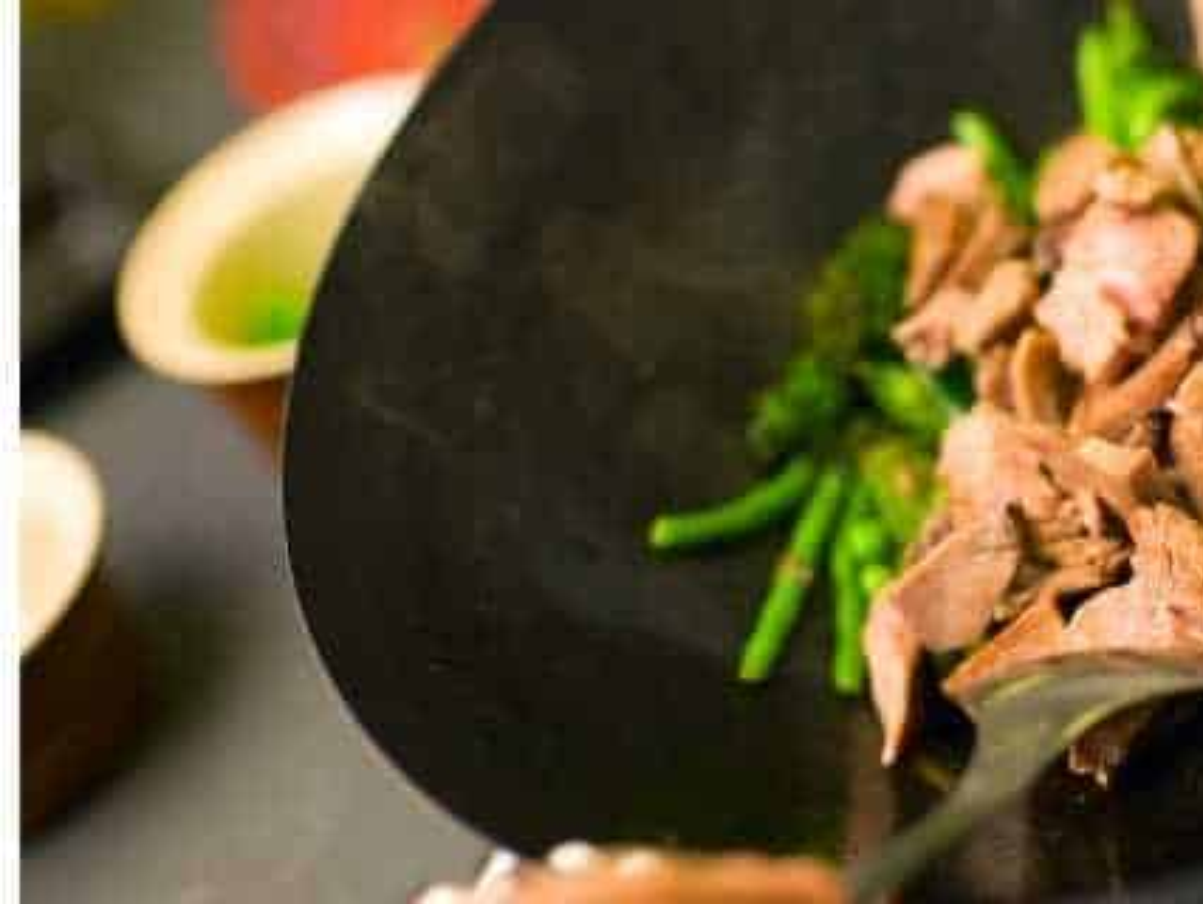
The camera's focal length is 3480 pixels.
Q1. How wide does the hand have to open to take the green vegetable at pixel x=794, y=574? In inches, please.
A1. 0.3 in

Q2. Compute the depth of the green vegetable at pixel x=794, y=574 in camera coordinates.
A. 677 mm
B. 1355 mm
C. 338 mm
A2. A

